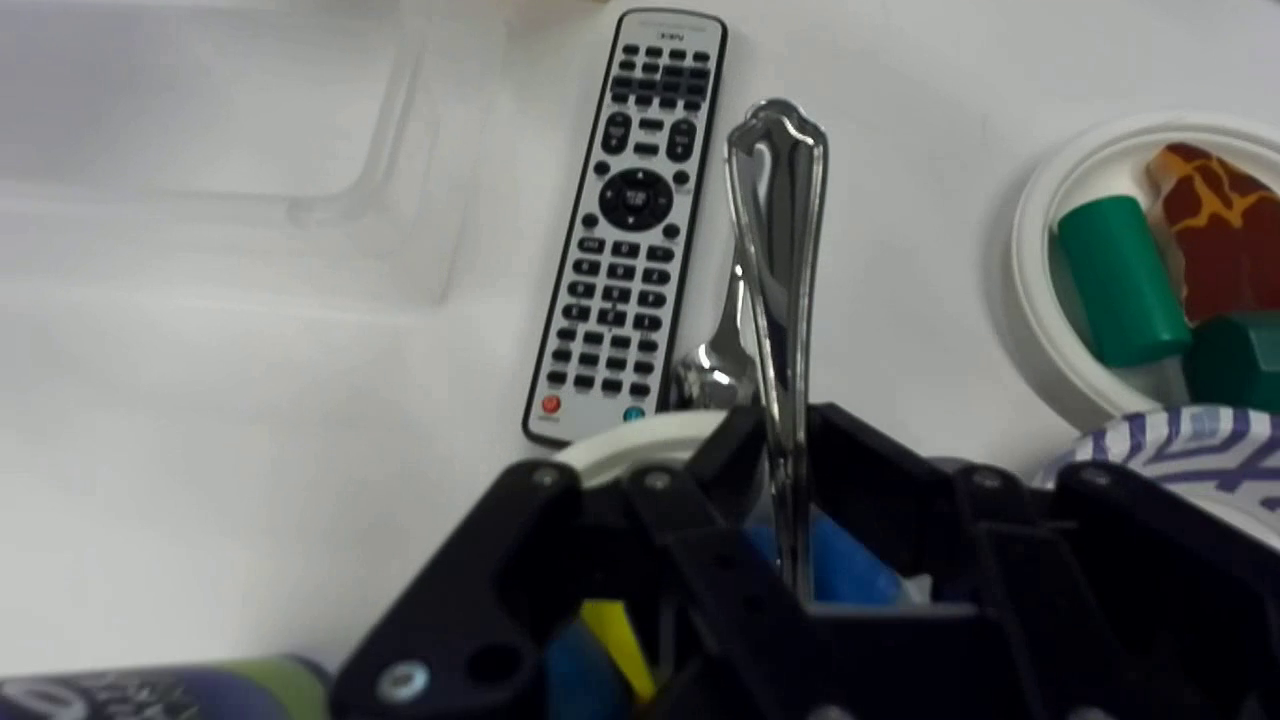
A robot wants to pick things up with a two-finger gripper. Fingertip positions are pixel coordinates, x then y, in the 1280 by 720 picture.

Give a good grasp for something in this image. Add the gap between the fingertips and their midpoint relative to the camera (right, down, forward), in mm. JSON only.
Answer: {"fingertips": [[1057, 287], [1178, 262]], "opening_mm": 48, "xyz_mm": [178, -33, 277]}

